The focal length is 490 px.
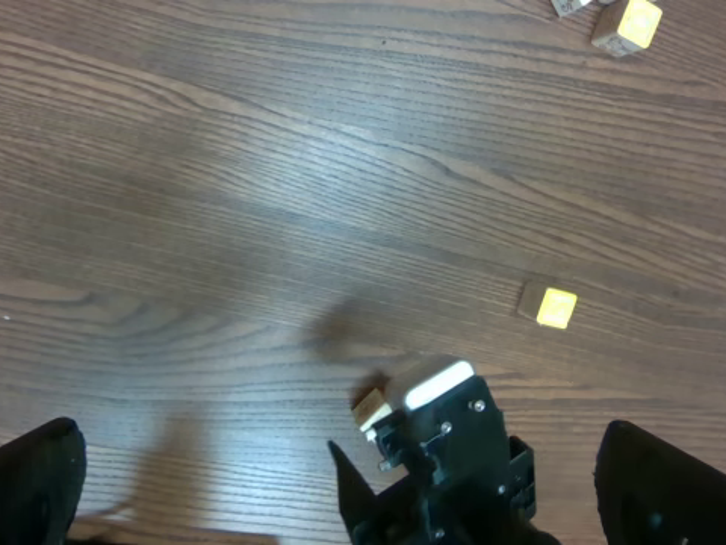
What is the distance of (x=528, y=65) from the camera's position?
39.7cm

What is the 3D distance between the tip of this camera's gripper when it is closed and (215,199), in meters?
0.295

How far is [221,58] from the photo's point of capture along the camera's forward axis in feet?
1.117

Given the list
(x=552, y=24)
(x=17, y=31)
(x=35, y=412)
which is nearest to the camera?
(x=17, y=31)

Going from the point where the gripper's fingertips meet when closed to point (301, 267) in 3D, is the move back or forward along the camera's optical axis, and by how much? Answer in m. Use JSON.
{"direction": "forward", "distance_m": 0.287}

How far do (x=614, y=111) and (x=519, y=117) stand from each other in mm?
88

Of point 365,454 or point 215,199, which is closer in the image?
point 215,199

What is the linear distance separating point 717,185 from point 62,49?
1.795 feet

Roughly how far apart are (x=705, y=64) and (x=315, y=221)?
363 millimetres

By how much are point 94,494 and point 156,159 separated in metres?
0.266

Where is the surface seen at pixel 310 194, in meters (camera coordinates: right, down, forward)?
(-0.040, -0.059, 0.373)

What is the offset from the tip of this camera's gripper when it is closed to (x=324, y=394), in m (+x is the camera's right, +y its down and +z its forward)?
(-0.026, 0.067, 0.312)

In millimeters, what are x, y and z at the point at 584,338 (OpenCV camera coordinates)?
(201, 60, 458)

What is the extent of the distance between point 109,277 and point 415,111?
0.857 feet

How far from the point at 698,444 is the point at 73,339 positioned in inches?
23.26

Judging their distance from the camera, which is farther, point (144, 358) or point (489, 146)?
point (489, 146)

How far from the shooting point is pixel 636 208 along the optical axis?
17.53 inches

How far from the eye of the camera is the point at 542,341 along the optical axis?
44.8 centimetres

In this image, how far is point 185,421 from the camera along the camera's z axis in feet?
1.252

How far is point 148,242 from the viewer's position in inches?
13.81

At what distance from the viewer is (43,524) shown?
79 millimetres

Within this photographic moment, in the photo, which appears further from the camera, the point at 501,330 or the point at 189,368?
the point at 501,330

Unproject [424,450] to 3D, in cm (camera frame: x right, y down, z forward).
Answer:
(2.8, 8.2, 22.9)

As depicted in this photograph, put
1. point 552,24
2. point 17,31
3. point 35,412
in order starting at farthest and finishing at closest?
point 552,24, point 35,412, point 17,31

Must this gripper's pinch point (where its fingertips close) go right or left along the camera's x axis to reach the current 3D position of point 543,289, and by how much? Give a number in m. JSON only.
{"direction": "right", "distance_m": 0.154}

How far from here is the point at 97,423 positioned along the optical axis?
36.5 centimetres

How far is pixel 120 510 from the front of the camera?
6.0cm
